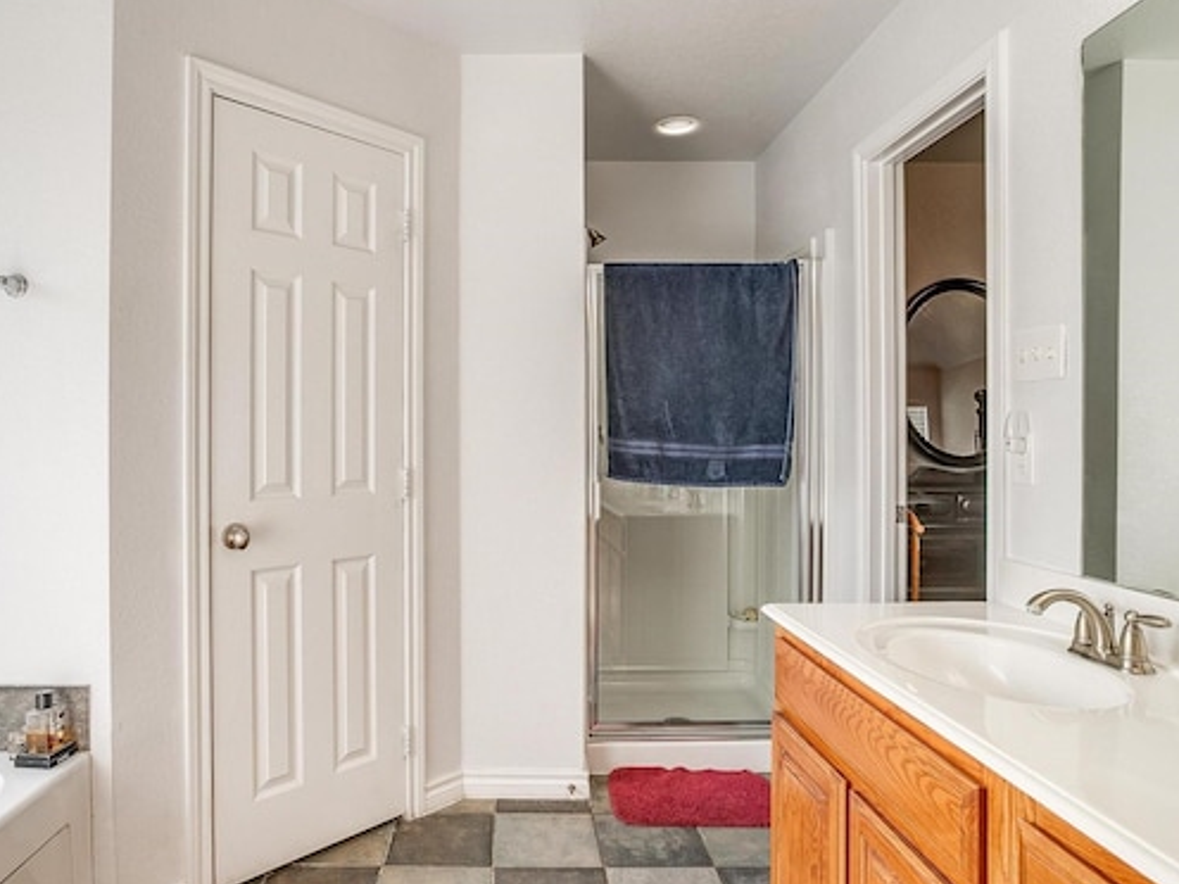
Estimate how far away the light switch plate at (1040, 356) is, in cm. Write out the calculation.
Opposite edges: (1040, 325), (1040, 380)
Physical span ≈ 11.2 cm
Span in pixels = 380 − 325 = 55 px
Focal length ≈ 740 px
Distance from the camera = focal length × physical span ÷ span in pixels = 740 × 11.2 ÷ 55 = 150.7 cm
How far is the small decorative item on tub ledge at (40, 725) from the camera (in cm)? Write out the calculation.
Opposite edges: (44, 690), (44, 769)
Physical span ≈ 17.4 cm
Span in pixels = 769 − 690 = 79 px
Distance from the camera = focal length × physical span ÷ span in pixels = 740 × 17.4 ÷ 79 = 163.0 cm
